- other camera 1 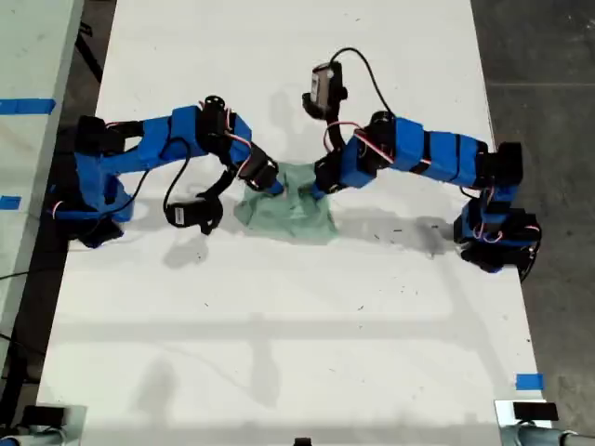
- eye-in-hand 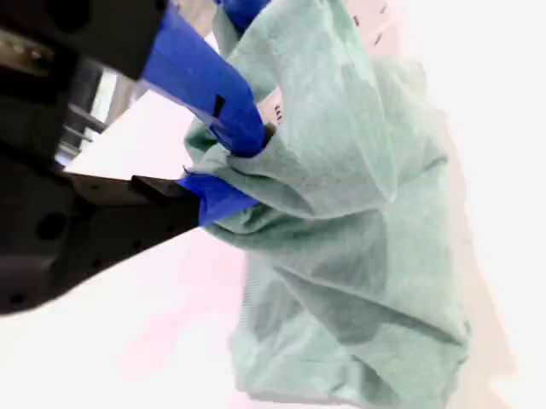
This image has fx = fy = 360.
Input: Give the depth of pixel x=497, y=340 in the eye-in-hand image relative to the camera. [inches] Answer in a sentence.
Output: I'd estimate 5.6 in.
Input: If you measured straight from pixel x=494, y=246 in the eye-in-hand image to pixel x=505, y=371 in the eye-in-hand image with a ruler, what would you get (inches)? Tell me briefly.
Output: Roughly 2.0 in in a straight line.
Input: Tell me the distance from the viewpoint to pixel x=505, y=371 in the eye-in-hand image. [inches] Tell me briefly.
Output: Around 5.4 in.
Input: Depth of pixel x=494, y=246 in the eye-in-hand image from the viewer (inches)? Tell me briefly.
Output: 6.1 in, roughly.
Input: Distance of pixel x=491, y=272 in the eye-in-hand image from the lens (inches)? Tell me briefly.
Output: Roughly 6.0 in from the viewpoint.
